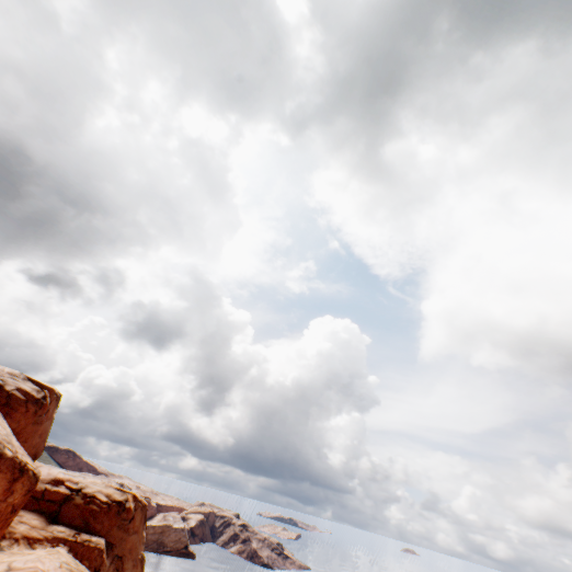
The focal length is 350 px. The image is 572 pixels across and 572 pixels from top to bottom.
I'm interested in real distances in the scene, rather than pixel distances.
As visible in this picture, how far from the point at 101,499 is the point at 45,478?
22.3ft

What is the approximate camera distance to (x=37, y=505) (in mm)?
37569

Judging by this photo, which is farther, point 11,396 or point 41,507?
point 41,507

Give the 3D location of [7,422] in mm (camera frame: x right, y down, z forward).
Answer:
(-24933, 12431, 31953)

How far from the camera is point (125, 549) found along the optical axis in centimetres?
4295

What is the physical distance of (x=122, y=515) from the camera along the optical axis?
42.9 metres

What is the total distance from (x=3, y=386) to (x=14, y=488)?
10424 mm

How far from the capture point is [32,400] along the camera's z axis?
113ft

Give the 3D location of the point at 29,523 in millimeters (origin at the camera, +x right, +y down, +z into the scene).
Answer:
(-25683, 24016, 35279)

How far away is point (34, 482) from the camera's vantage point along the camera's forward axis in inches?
1091

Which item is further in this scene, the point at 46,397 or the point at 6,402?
the point at 46,397

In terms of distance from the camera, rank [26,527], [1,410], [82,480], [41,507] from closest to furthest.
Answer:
1. [1,410]
2. [26,527]
3. [41,507]
4. [82,480]

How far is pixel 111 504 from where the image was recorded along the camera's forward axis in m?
42.6

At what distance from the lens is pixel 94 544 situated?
123ft

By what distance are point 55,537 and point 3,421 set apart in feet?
50.3

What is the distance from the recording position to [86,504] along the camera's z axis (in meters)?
40.7

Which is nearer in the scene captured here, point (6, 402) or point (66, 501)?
point (6, 402)

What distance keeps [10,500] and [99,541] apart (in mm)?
17395

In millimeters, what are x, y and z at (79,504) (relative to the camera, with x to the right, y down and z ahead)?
(-23678, 25424, 40383)

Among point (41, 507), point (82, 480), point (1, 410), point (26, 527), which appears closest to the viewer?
point (1, 410)

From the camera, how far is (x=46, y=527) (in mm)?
36263

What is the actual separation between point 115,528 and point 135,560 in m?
6.93

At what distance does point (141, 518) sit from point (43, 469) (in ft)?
48.9
